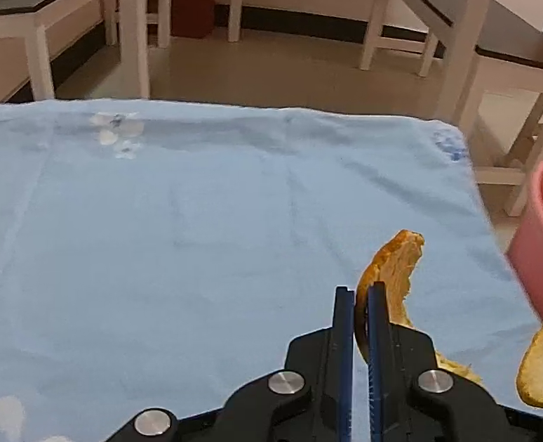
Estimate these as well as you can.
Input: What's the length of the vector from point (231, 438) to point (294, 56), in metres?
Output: about 1.729 m
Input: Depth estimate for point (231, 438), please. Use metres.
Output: about 0.068 m
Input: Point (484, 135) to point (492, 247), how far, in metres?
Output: about 1.240 m
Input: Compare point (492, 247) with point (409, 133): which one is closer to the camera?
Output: point (492, 247)
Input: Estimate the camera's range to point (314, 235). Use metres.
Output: about 0.292 m
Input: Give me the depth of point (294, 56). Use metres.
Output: about 1.650 m
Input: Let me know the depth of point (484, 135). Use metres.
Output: about 1.335 m
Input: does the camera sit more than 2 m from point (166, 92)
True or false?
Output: false
